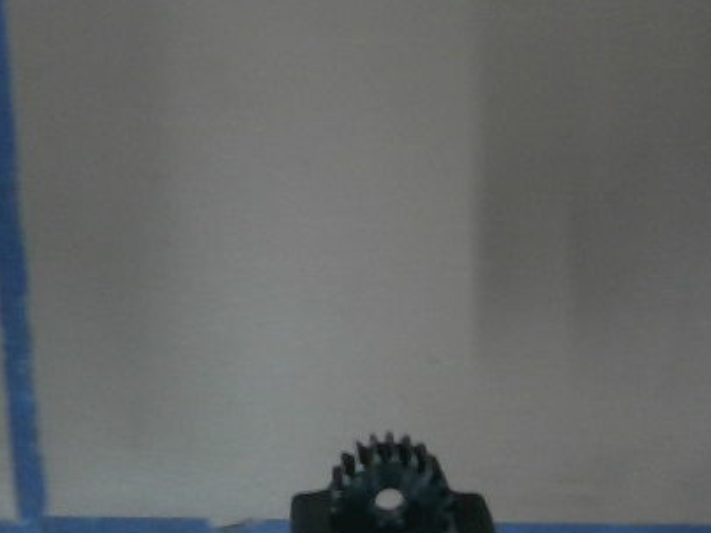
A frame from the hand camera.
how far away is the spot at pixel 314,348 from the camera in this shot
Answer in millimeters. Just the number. 235
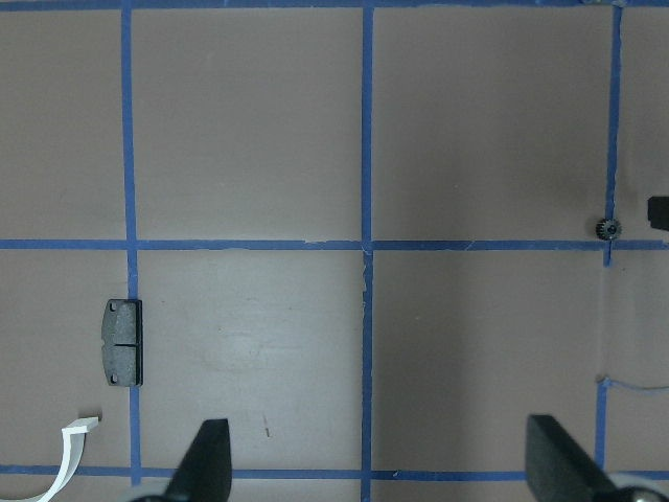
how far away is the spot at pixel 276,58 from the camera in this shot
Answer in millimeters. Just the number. 481
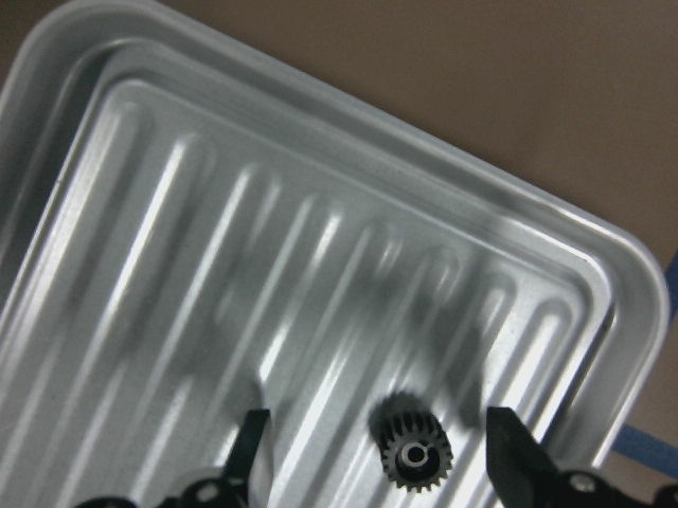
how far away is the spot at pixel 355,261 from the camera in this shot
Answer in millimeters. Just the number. 153
